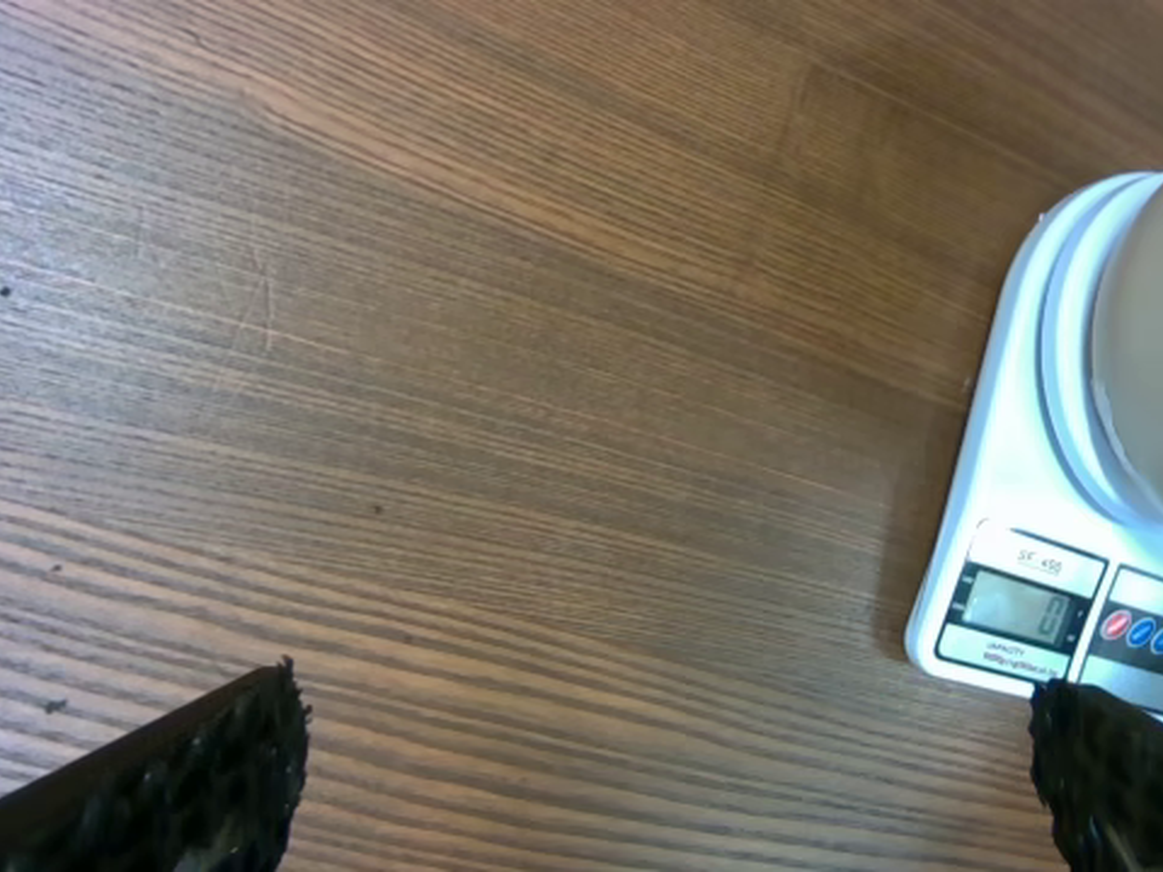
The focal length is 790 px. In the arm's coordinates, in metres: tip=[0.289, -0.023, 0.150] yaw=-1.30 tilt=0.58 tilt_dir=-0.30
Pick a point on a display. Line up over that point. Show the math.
Display: pixel (1011, 606)
Spot straight below the gripper: (511, 555)
Offset right in the image ≈ 0.183 m
Offset up in the image ≈ -0.024 m
Image right, in the arm's axes = (cos(yaw), sin(yaw)) = (cos(-1.30), sin(-1.30)) = (0.267, -0.964)
Image up, in the arm's axes = (-sin(yaw), cos(yaw)) = (0.964, 0.267)
Move = offset right × image right + offset up × image up = 0.183 × (0.267, -0.964) + (-0.024) × (0.964, 0.267) = (0.026, -0.183) m
Target = tip + move = (0.289, -0.023) + (0.026, -0.183) = (0.315, -0.206) m
Length of the move = √(0.026² + (-0.183)²) = 0.185 m
Lined up before moving (within 0.02 m)? 0.185 ≥ 0.02, so no
